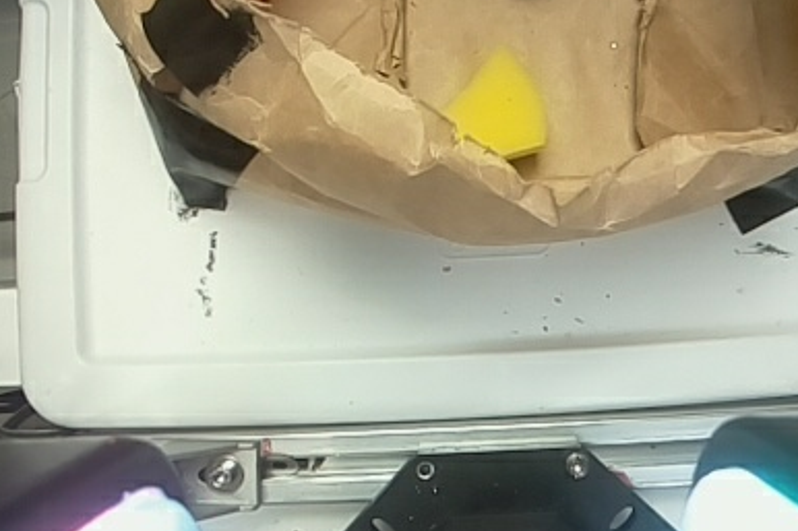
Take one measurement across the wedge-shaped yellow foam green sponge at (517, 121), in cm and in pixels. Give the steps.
Physical size ~ 3.9 cm
Edges: (470, 82), (545, 144)
Size in the image = sqrt((545 - 470)**2 + (144 - 82)**2) = 97 px
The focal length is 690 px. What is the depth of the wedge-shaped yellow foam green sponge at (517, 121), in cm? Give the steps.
Depth = focal length * physical size / size in the image = 690 * 3.9 / 97 = 27.7 cm
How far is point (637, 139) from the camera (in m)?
0.293
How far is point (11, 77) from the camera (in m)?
0.322
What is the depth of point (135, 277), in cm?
29.3
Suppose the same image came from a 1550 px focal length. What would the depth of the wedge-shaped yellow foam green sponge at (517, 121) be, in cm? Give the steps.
Depth = focal length * physical size / size in the image = 1550 * 3.9 / 97 = 62.3 cm
